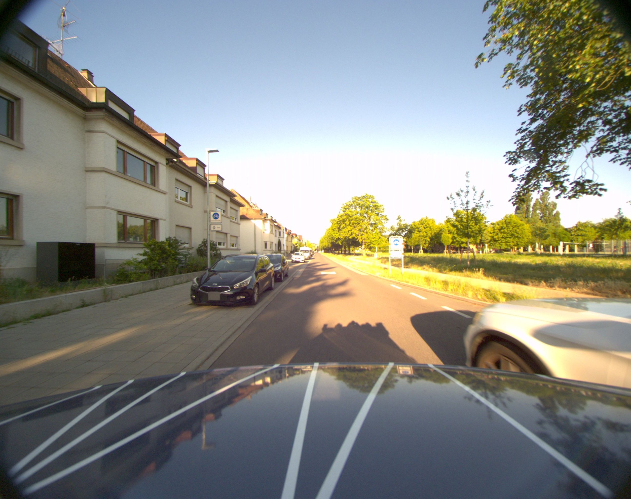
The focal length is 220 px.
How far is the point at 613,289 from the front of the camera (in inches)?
247

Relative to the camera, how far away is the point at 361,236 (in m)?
40.2

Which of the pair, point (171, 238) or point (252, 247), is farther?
point (252, 247)

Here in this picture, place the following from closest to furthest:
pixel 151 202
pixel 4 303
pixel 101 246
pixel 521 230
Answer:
pixel 4 303
pixel 101 246
pixel 151 202
pixel 521 230

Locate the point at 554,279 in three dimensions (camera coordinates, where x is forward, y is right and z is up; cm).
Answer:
(892, 956, -109)

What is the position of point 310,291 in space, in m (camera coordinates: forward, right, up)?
(9.48, -0.29, -1.68)

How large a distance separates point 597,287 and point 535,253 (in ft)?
120

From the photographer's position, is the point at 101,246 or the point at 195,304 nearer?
the point at 195,304

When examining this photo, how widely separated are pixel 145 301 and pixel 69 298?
5.53 ft

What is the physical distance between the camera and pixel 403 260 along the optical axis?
2172 centimetres

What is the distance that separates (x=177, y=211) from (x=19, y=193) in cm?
772

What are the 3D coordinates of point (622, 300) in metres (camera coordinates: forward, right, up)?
(5.65, 7.80, -1.23)

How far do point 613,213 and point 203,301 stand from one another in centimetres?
4222

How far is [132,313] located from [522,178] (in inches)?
488

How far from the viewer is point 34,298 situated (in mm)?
5671

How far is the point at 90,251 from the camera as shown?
7.97m

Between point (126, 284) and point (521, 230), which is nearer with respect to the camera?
point (126, 284)

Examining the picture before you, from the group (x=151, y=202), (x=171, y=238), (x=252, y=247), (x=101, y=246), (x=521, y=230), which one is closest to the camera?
(x=101, y=246)

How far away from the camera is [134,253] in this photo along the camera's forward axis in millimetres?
10243

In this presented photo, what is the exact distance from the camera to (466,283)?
7965 millimetres

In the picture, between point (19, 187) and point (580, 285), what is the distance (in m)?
17.5

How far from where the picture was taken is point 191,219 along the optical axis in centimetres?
1599

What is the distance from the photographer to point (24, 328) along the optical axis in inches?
182
